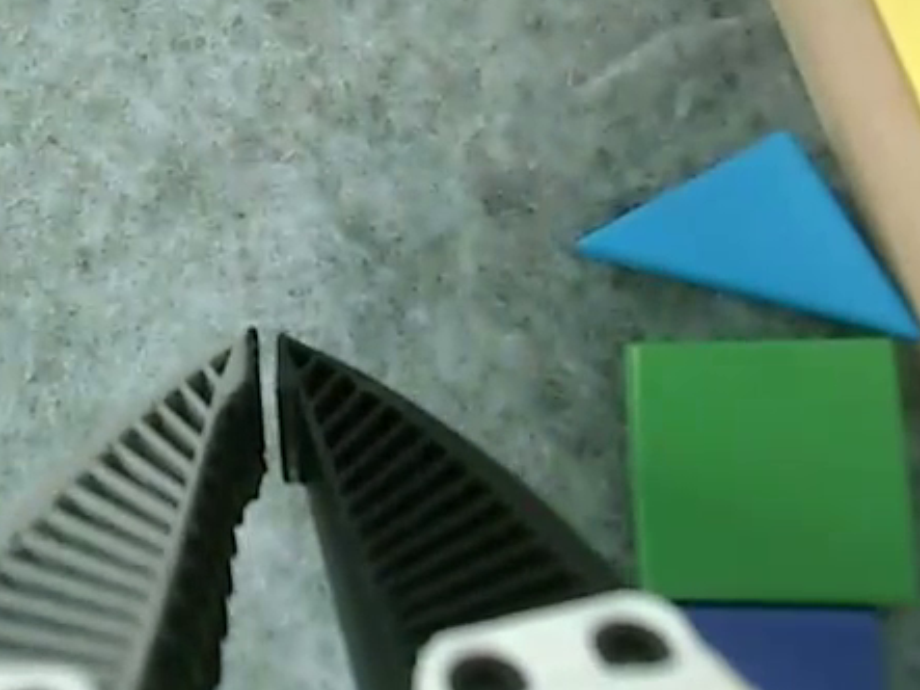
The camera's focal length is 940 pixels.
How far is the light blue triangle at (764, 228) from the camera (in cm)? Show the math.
True span: about 2.4 cm
Endpoints: (747, 296), (790, 133)
Span in pixels = sqrt((790 - 747)^2 + (296 - 133)^2) = 169 px
Depth = focal length * true span / span in pixels = 940 * 2.4 / 169 = 13.3 cm
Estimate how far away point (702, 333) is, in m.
0.139
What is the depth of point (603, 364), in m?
0.142
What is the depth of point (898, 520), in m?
0.122
